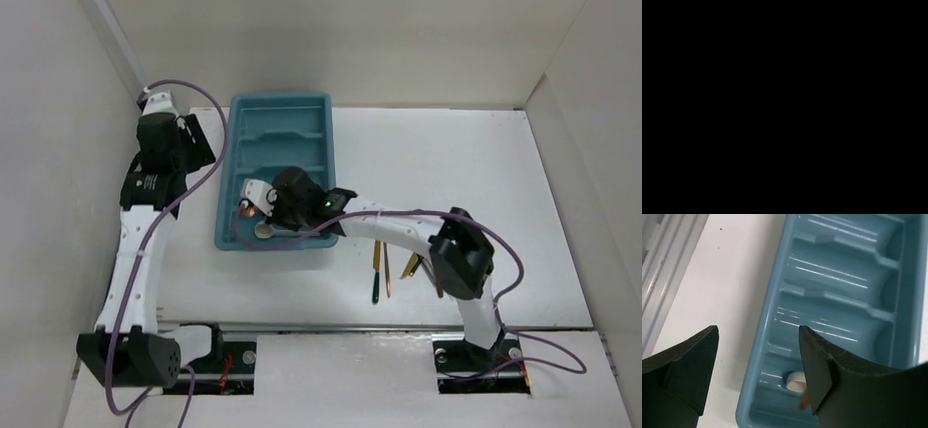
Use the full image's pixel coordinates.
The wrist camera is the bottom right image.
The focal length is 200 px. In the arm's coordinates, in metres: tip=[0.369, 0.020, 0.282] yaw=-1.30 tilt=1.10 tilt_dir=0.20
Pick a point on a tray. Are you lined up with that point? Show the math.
Tray: pixel (841, 274)
Where the gripper would land, going straight down: (745, 342)
Offset right in the picture ~ 0.214 m
Offset up in the picture ~ 0.151 m
Picture right, in the arm's axes = (cos(yaw), sin(yaw)) = (cos(-1.30), sin(-1.30)) = (0.267, -0.964)
Picture up, in the arm's axes = (-sin(yaw), cos(yaw)) = (0.964, 0.267)
Move = offset right * picture right + offset up * picture up = 0.214 * (0.267, -0.964) + 0.151 * (0.964, 0.267) = (0.203, -0.166) m
Goal = tip + move = (0.369, 0.020) + (0.203, -0.166) = (0.572, -0.146) m
Distance to move = sqrt(0.203**2 + (-0.166)**2) = 0.262 m
Lined up (within 0.02 m)? 0.262 >= 0.02, so no
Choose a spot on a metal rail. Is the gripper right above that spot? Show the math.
Metal rail: pixel (667, 269)
Where the gripper would land, going straight down: (745, 342)
Offset right in the picture ~ -0.176 m
Offset up in the picture ~ 0.160 m
Picture right, in the arm's axes = (cos(yaw), sin(yaw)) = (cos(-1.30), sin(-1.30)) = (0.267, -0.964)
Picture up, in the arm's axes = (-sin(yaw), cos(yaw)) = (0.964, 0.267)
Move = offset right * picture right + offset up * picture up = -0.176 * (0.267, -0.964) + 0.160 * (0.964, 0.267) = (0.107, 0.212) m
Goal = tip + move = (0.369, 0.020) + (0.107, 0.212) = (0.476, 0.232) m
Distance to move = sqrt(0.107**2 + 0.212**2) = 0.237 m
Lined up (within 0.02 m)? 0.237 >= 0.02, so no
